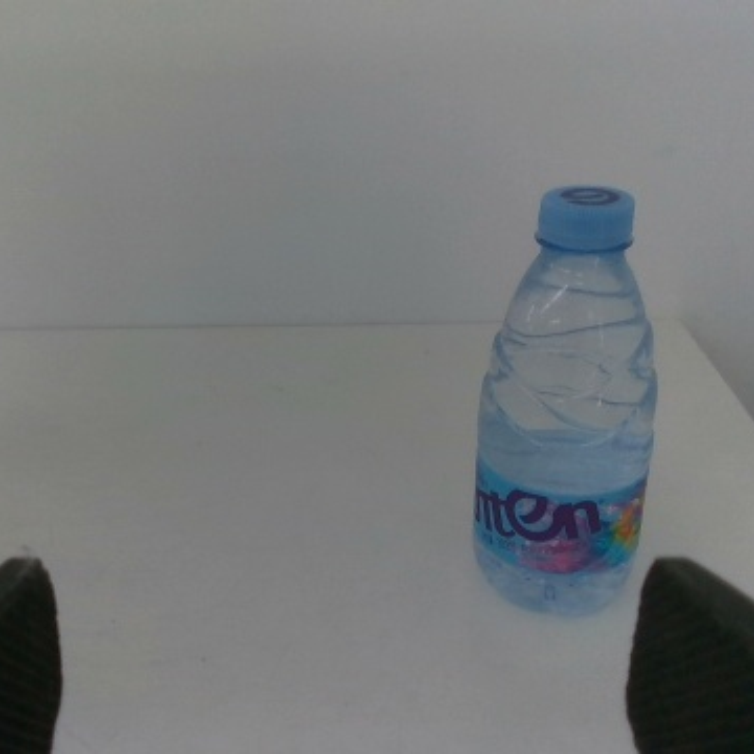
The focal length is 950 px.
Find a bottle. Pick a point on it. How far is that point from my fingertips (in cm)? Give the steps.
Where the fingertips would meet: pixel (348, 627), depth ≈ 11.9 cm
Bottle: pixel (572, 384), depth ≈ 33.2 cm
Forward = object depth - fingertip depth = 33.2 - 11.9 = 21.3 cm
Right of the fingertips ≈ 9.0 cm
Down from the fingertips ≈ -2.8 cm
Total distance = sqrt(forward^2 + right^2 + down^2) = sqrt(21.3^2 + 9.0^2 + (-2.8)^2) = 23.3 cm
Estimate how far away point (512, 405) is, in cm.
34.7
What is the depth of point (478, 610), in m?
0.39
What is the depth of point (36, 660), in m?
0.11
